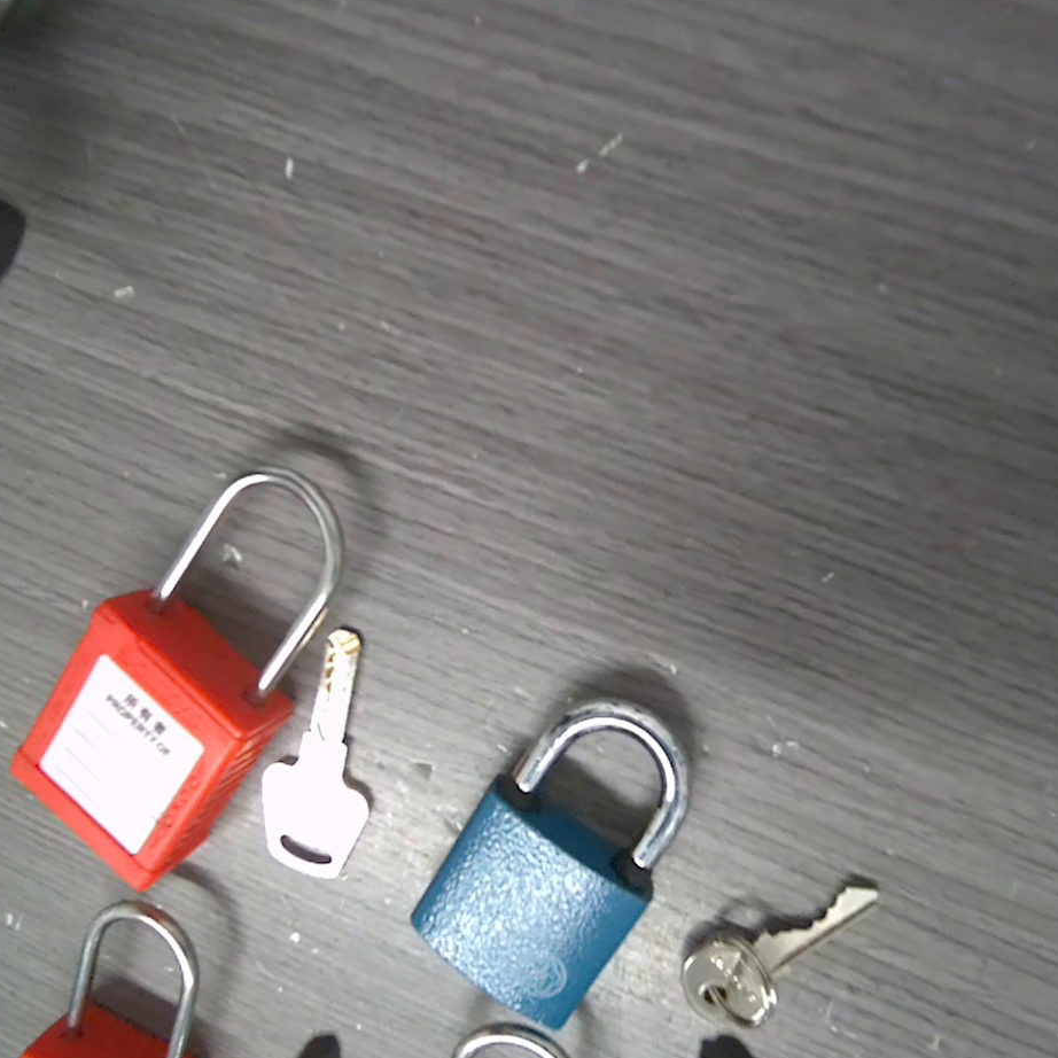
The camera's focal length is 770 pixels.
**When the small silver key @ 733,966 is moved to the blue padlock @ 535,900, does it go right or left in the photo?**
Left.

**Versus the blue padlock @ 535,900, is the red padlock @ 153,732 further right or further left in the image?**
Left.

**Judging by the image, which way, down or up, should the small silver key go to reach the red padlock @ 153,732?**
Up.

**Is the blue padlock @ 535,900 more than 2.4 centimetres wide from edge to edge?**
Yep.

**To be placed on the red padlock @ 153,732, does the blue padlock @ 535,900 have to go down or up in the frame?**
Up.

